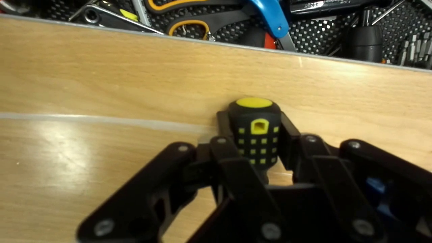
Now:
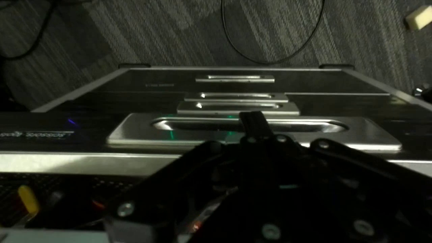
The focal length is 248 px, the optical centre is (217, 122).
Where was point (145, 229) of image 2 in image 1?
on the gripper
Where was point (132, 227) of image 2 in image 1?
on the gripper
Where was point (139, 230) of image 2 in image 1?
on the gripper
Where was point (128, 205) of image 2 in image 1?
on the gripper
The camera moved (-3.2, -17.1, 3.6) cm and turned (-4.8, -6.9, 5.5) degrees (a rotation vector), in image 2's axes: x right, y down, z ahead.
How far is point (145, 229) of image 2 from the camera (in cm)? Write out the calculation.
Match in image 1: it moves with the camera, so can't triangulate
Depth: about 7.6 cm
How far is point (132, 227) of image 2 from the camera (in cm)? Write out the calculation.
Match in image 1: it moves with the camera, so can't triangulate
Depth: about 7.6 cm
